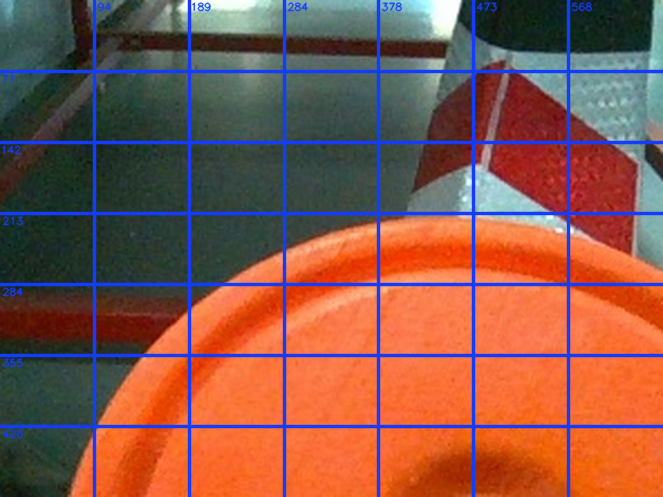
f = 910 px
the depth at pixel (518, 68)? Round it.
Roughly 23 inches.
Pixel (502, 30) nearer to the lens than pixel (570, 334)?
No.
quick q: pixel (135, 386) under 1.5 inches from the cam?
No.
